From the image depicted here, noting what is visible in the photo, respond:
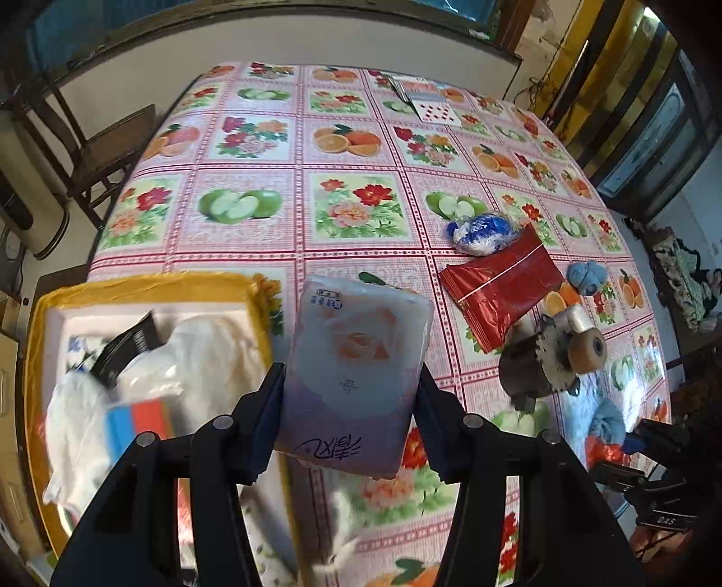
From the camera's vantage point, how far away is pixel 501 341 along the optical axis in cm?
22.1

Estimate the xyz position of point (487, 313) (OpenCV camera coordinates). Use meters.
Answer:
(0.125, 0.015, 0.224)

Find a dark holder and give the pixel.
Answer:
[551,361]

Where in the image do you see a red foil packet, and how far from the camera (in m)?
[501, 289], 0.229 m

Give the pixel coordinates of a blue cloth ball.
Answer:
(587, 276)

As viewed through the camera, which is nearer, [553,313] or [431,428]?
[431,428]

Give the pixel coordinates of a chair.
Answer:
(104, 149)

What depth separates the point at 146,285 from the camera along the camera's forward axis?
168 millimetres

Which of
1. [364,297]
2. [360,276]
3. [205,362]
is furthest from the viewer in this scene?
[360,276]

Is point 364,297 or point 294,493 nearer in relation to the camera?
point 364,297

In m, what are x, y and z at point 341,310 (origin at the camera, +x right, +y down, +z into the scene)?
(-0.002, 0.006, 0.109)

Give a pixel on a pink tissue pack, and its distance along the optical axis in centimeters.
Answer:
[357, 370], 10.1 centimeters

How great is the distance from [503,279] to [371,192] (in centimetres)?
16.6

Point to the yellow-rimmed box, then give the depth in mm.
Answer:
(149, 282), 168 mm

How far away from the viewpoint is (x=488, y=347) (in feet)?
0.748

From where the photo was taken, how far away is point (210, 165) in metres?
0.269

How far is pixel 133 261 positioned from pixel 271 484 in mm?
228

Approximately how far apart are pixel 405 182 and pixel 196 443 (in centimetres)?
31.8

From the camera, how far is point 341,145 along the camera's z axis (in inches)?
12.63

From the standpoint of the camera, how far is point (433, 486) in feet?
0.567

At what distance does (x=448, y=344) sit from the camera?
22.7 centimetres

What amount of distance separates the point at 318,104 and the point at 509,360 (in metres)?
0.435

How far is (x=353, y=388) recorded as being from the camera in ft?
0.328
